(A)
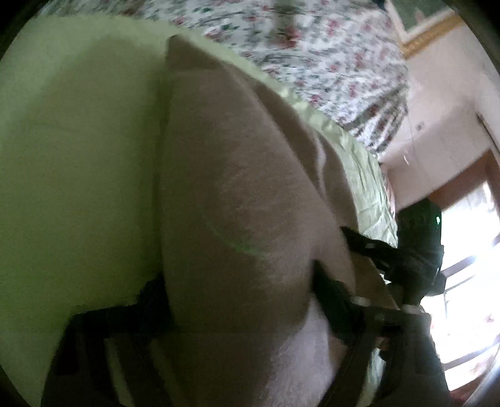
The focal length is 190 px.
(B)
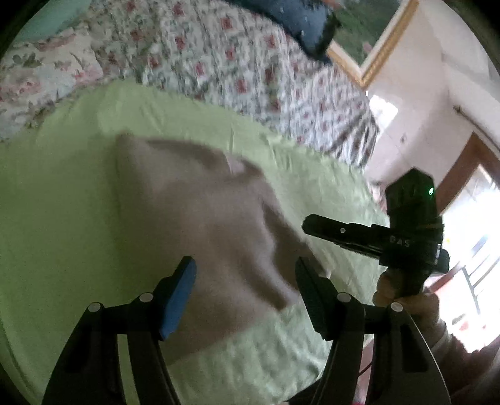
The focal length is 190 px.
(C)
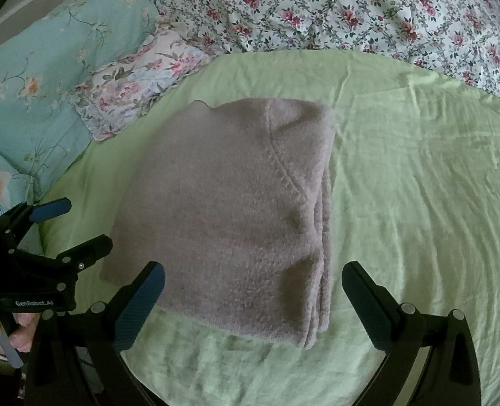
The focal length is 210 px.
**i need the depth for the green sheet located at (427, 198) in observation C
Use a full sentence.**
The scene depth at the green sheet located at (427, 198) in observation C is 183 mm.

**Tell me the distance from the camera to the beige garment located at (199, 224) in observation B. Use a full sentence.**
The z-distance from the camera to the beige garment located at (199, 224) in observation B is 220 mm.

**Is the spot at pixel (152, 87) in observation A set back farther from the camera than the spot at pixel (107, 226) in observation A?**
Yes

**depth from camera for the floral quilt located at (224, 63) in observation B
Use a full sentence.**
The floral quilt located at (224, 63) in observation B is at a depth of 445 mm.

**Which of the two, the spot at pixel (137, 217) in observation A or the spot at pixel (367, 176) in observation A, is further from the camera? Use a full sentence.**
Checking the spot at pixel (137, 217) in observation A against the spot at pixel (367, 176) in observation A, the farther from the camera turns out to be the spot at pixel (367, 176) in observation A.

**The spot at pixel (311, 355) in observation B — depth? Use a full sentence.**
Seen from the camera, the spot at pixel (311, 355) in observation B lies at a depth of 214 mm.

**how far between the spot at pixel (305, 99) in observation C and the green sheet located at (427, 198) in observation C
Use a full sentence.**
The straight-line distance between the spot at pixel (305, 99) in observation C and the green sheet located at (427, 198) in observation C is 242 mm.

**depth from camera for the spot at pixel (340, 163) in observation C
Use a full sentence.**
The depth of the spot at pixel (340, 163) in observation C is 239 mm.

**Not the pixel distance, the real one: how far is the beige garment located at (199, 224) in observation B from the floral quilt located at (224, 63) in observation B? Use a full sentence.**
The straight-line distance between the beige garment located at (199, 224) in observation B and the floral quilt located at (224, 63) in observation B is 506 mm.

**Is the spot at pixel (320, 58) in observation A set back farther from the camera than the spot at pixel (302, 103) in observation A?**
No

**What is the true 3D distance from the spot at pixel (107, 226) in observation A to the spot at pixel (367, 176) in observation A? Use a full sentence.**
In the real scene, the spot at pixel (107, 226) in observation A and the spot at pixel (367, 176) in observation A are separated by 600 mm, point to point.

